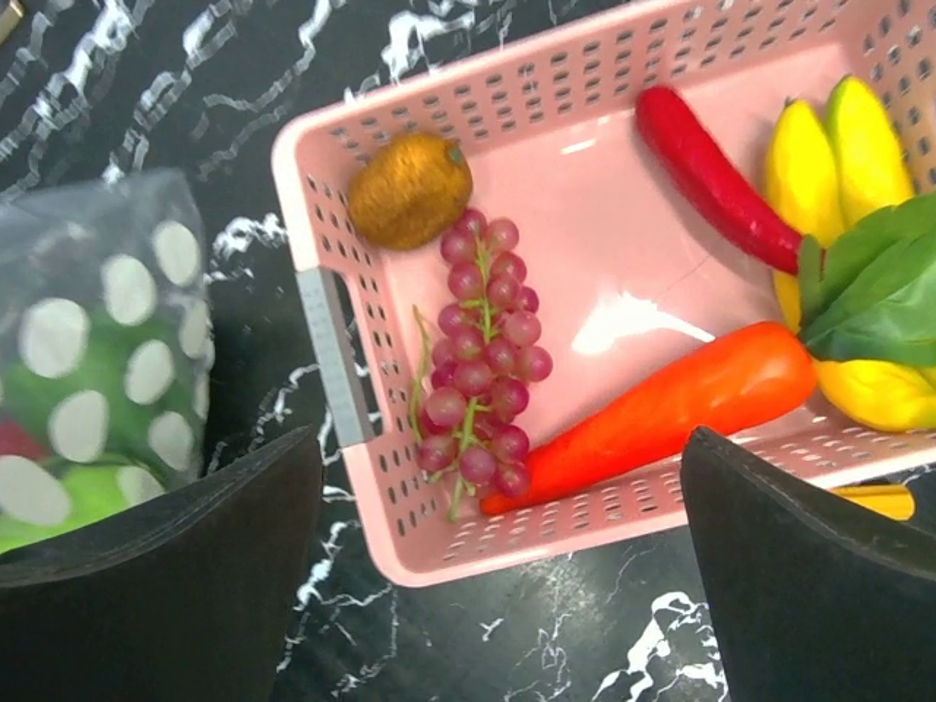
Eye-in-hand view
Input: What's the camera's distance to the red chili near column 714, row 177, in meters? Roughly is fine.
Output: Maybe 0.29 meters.
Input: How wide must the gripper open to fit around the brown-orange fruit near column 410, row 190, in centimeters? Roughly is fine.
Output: Approximately 6 centimeters.
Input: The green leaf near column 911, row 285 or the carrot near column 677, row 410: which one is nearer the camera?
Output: Pretty sure it's the green leaf.
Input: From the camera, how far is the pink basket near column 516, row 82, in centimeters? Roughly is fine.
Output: Its depth is about 28 centimeters.
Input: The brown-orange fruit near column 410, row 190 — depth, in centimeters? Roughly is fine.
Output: Around 29 centimeters.
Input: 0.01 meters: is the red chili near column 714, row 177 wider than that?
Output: yes
